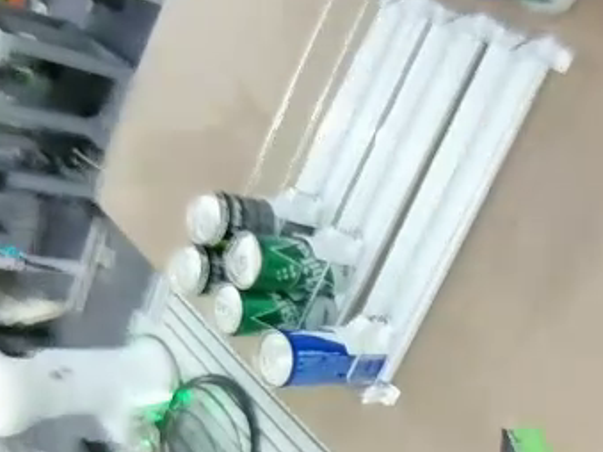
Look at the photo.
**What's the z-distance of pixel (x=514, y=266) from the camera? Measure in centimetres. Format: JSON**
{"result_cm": 55}

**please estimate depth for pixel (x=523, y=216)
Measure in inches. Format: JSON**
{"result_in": 22}

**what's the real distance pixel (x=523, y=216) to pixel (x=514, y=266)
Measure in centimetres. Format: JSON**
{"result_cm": 5}

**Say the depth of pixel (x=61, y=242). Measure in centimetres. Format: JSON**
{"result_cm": 320}

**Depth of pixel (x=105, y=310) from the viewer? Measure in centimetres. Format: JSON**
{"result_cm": 279}

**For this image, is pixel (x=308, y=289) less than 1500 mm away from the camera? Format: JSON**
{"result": true}

